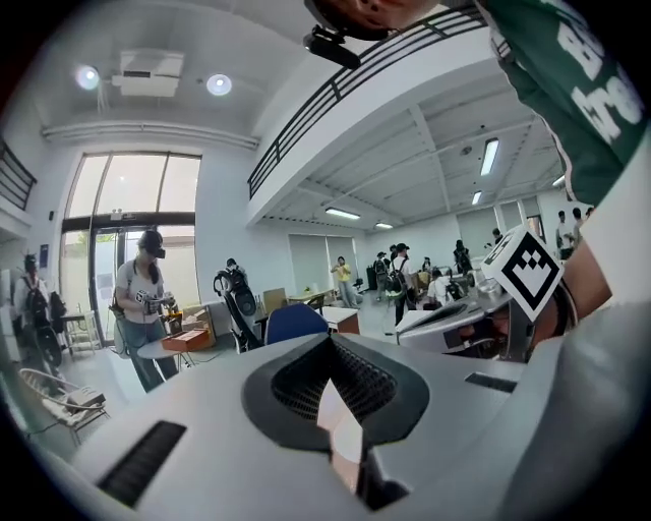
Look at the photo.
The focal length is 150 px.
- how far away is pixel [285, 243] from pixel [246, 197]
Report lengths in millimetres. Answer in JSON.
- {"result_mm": 1555}
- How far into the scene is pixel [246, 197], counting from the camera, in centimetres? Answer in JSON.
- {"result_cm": 344.2}
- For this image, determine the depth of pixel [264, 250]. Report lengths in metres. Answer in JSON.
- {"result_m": 3.663}
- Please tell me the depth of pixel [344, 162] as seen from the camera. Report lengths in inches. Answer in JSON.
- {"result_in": 82.7}
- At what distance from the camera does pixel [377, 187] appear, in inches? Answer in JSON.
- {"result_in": 119.9}
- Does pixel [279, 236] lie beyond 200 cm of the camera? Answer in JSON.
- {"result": true}
